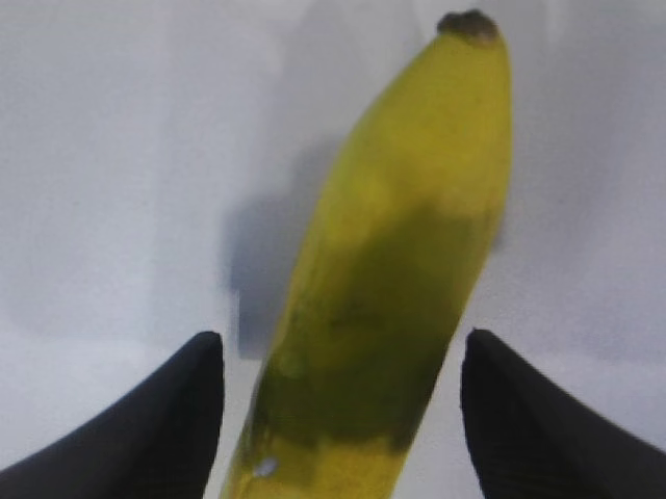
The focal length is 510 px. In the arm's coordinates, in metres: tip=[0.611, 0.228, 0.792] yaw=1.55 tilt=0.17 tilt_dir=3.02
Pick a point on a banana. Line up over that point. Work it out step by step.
Banana: at (396, 281)
Going straight down, the gripper lands at: (342, 367)
Offset right in the picture ≈ 0.008 m
Offset up in the picture ≈ 0.029 m
Picture right, in the arm's axes = (cos(yaw), sin(yaw)) = (cos(1.55), sin(1.55)) = (0.021, 1.000)
Picture up, in the arm's axes = (-sin(yaw), cos(yaw)) = (-1.000, 0.021)
Move = offset right * picture right + offset up * picture up = 0.008 * (0.021, 1.000) + 0.029 * (-1.000, 0.021) = (-0.029, 0.009) m
Goal = tip + move = (0.611, 0.228) + (-0.029, 0.009) = (0.582, 0.237) m
Distance to move = sqrt((-0.029)^2 + 0.009^2) = 0.030 m
Already lined up (within 0.02 m)? 0.030 >= 0.02, so no
